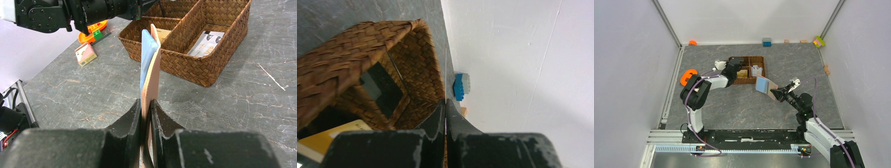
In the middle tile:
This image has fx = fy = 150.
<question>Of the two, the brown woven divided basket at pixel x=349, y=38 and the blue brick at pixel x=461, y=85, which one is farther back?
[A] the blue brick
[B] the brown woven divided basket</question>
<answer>[A]</answer>
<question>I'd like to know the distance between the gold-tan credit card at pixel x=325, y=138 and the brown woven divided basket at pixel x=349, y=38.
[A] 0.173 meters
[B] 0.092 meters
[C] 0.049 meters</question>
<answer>[B]</answer>
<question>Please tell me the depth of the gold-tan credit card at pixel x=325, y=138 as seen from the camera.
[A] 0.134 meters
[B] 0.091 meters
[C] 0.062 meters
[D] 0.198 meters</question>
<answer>[A]</answer>
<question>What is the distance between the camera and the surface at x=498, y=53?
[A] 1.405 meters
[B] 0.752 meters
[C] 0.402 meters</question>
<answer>[C]</answer>
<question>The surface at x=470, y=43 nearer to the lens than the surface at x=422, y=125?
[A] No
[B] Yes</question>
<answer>[A]</answer>
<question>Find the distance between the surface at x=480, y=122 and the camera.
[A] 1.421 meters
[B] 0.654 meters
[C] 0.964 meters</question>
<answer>[B]</answer>
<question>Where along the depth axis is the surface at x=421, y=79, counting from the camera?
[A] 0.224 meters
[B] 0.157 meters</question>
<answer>[A]</answer>
